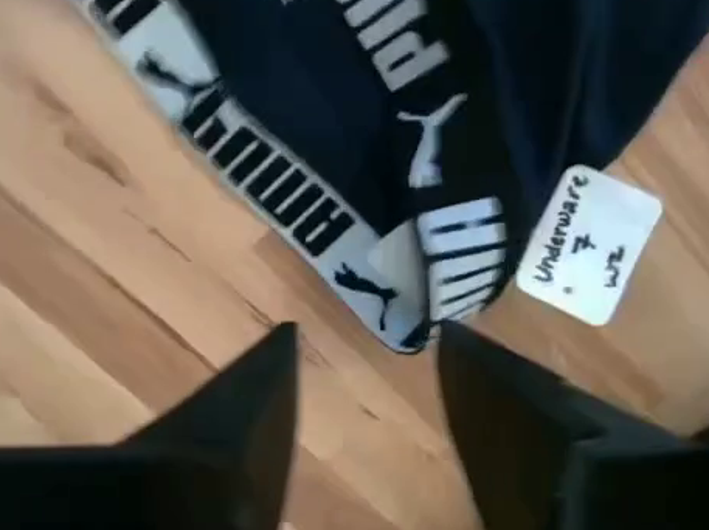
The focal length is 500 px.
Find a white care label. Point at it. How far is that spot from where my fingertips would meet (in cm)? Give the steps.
Where the fingertips would meet: at (371, 343), depth: about 10.9 cm
White care label: at (599, 219), depth: about 18.2 cm
Ahead = object depth - fingertip depth = 18.2 - 10.9 = 7.3 cm
Right of the fingertips: about 9.0 cm
Down from the fingertips: about -3.3 cm
Total distance = sqrt(ahead^2 + right^2 + down^2) = sqrt(7.3^2 + 9.0^2 + (-3.3)^2) = 12.0 cm
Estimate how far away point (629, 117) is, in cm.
18.3
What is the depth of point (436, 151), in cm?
18.8
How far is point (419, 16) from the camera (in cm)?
17.9
